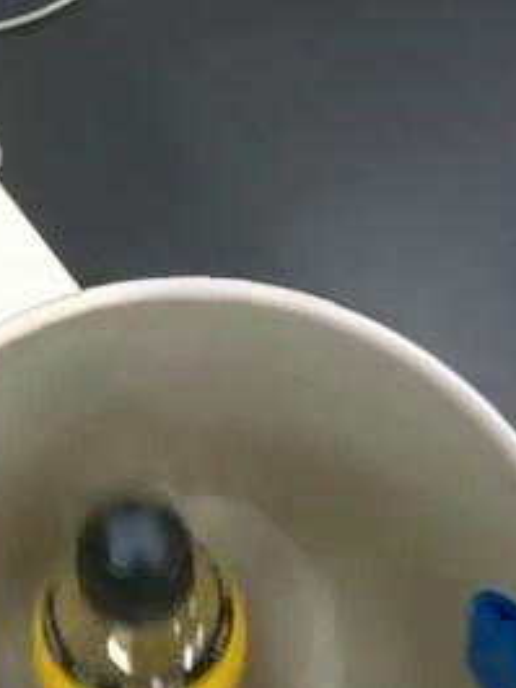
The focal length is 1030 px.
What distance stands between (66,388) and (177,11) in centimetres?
117.8

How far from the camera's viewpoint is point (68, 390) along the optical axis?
31.2 centimetres

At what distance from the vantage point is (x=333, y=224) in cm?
131.9

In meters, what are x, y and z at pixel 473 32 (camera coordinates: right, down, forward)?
(0.286, -0.421, 1.422)

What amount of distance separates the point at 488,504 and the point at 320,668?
6.39 inches

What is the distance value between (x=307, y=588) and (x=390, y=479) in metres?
0.115

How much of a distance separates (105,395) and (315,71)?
1.126 m

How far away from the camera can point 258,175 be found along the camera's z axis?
52.33 inches

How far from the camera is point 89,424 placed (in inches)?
13.80

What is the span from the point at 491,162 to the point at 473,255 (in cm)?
13.4

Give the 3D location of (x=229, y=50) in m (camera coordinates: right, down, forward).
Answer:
(-0.040, -0.395, 1.380)

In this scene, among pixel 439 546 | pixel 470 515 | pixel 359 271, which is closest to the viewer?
pixel 470 515

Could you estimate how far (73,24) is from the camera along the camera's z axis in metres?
1.369

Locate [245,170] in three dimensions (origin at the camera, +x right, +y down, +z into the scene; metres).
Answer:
(-0.019, -0.225, 1.330)

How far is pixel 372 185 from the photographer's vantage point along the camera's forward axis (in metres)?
1.340

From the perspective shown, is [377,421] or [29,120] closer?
[377,421]

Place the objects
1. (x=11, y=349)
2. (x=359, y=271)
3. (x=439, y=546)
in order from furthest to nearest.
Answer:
(x=359, y=271), (x=439, y=546), (x=11, y=349)

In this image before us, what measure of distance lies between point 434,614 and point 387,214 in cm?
102.4

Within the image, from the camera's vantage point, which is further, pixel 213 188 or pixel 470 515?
pixel 213 188

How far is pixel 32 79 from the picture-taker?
1.340m

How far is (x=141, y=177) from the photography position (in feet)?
4.305

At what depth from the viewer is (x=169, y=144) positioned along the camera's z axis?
1.331 metres

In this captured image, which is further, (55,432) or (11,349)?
(55,432)
